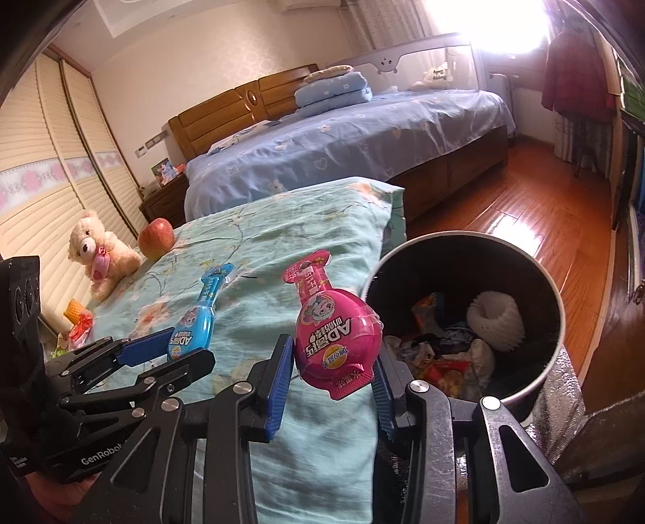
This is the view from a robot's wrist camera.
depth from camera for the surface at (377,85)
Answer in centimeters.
That's 178.5 cm.
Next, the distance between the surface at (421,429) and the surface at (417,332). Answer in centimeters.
I'd say 24.7 cm.
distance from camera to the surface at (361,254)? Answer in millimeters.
That's 263 mm.
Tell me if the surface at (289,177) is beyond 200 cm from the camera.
no
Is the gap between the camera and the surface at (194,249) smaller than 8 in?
no
